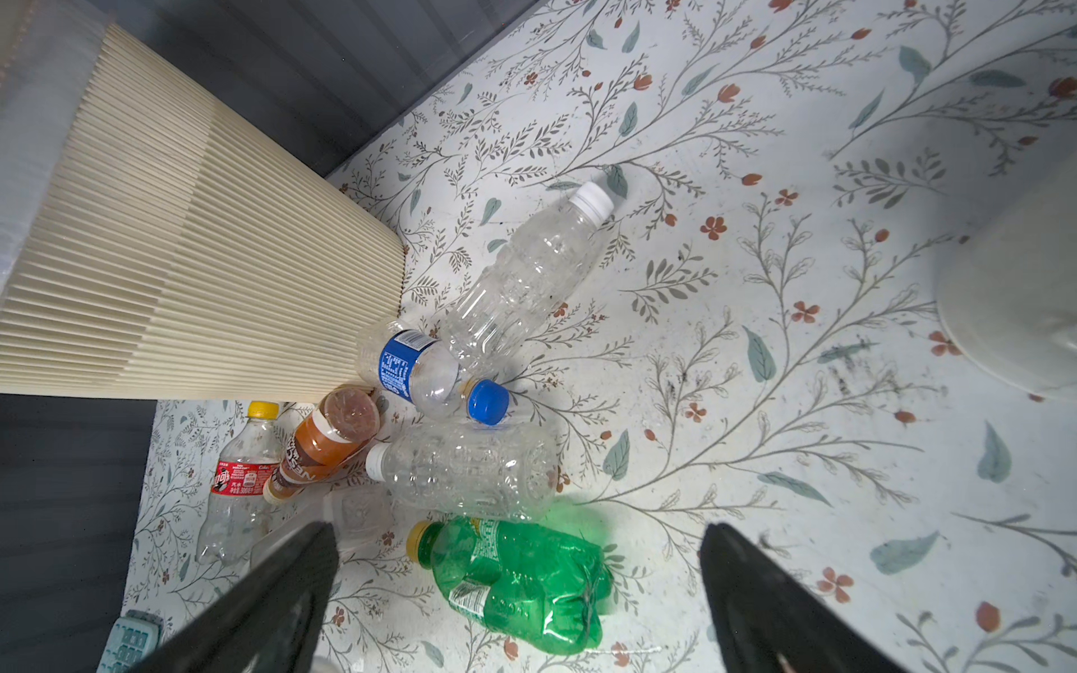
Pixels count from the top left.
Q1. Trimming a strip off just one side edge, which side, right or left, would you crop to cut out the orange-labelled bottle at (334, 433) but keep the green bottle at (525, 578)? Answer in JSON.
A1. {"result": "left"}

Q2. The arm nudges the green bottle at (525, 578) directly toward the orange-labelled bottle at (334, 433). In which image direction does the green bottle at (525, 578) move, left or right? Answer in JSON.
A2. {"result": "left"}

